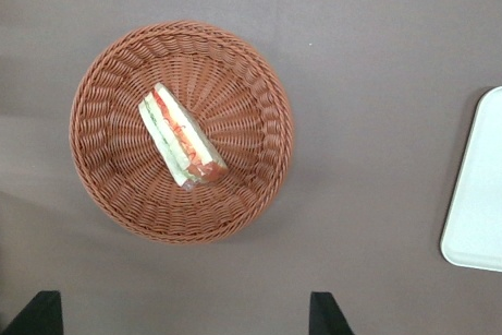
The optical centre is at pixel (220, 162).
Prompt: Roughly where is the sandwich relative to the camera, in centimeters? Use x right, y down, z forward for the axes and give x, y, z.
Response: (-3.0, 0.0, 48.4)

